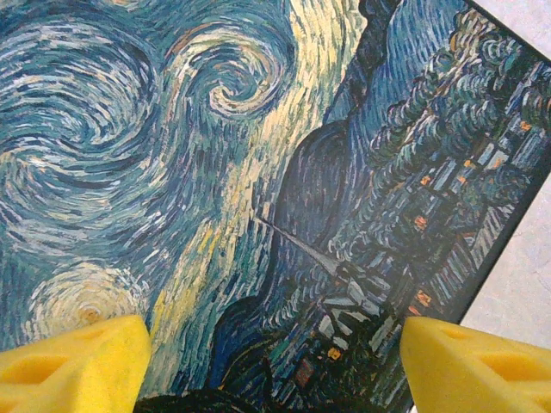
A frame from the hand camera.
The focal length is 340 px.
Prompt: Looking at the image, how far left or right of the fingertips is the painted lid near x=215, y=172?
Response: Left: 1.7 centimetres

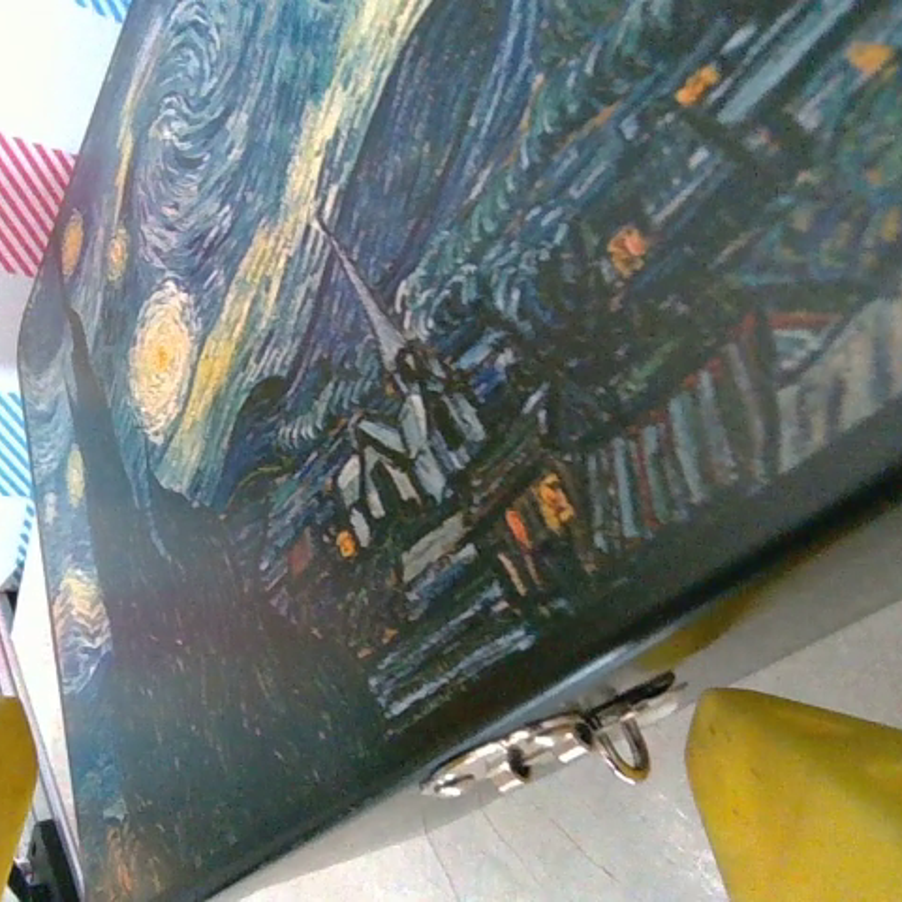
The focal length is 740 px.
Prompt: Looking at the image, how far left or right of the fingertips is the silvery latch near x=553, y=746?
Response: Right: 2.3 centimetres

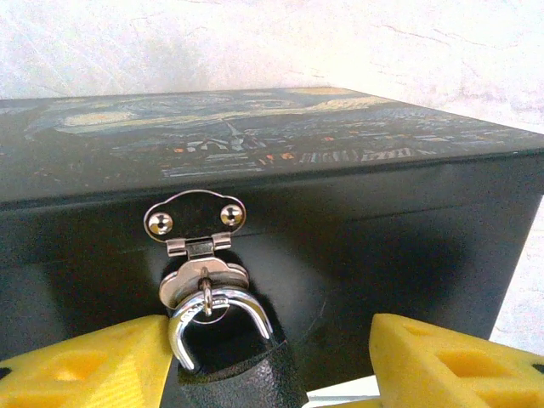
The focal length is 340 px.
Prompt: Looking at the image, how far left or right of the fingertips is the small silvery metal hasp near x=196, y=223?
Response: Left: 1.7 centimetres

